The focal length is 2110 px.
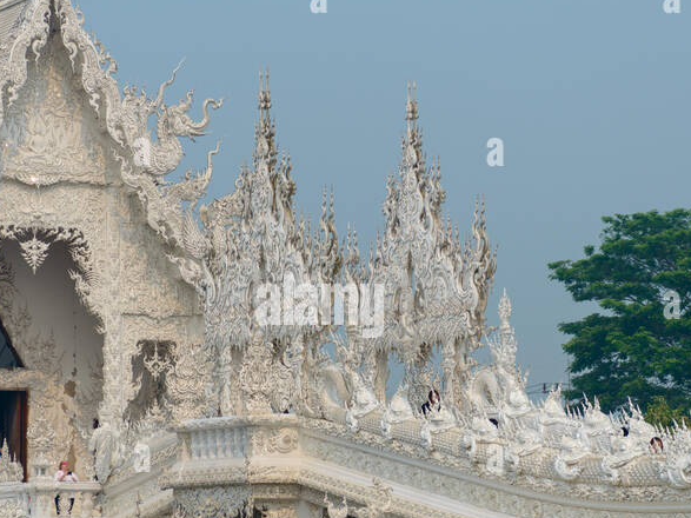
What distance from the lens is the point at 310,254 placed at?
28.1 m

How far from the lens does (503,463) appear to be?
21.4 meters

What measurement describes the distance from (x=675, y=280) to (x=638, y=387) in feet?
8.68

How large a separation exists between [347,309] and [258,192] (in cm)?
203

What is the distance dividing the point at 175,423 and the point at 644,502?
305 inches

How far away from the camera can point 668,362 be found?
45.8 meters

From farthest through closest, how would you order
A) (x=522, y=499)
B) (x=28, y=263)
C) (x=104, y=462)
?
1. (x=28, y=263)
2. (x=104, y=462)
3. (x=522, y=499)

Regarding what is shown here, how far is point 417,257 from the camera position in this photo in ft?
96.7

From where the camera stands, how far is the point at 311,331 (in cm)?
2728

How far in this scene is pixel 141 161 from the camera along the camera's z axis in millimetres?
30602

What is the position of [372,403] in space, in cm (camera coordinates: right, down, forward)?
(30, 162, 2367)

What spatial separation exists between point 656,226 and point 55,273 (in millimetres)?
19219

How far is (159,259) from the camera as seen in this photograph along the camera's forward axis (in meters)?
31.4

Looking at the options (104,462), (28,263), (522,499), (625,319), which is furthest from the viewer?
(625,319)

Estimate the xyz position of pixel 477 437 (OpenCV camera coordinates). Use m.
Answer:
(1.37, 1.85, 21.83)

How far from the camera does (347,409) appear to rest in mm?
23760

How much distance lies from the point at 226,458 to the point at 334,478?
1561 mm

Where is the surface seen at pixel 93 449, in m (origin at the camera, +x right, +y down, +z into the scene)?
(-3.43, 2.59, 28.59)

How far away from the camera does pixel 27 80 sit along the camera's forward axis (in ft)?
101

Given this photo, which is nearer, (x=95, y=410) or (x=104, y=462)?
(x=104, y=462)

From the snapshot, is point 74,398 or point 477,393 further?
point 74,398

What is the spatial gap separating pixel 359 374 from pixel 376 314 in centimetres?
144
